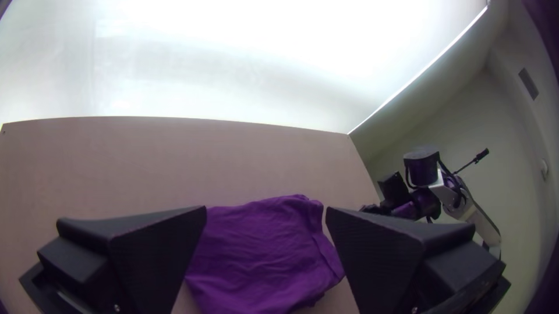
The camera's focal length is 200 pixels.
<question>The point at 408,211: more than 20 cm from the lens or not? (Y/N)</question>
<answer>Y.</answer>
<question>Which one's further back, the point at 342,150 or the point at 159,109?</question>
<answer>The point at 342,150.</answer>
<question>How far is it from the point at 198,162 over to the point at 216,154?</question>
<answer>4.9 cm.</answer>
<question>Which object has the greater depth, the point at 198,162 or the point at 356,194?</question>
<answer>The point at 356,194.</answer>
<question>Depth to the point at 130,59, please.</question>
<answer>34.2 cm.</answer>
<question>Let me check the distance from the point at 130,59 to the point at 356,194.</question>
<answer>77.6 cm.</answer>
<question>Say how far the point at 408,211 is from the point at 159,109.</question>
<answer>64.5 cm.</answer>
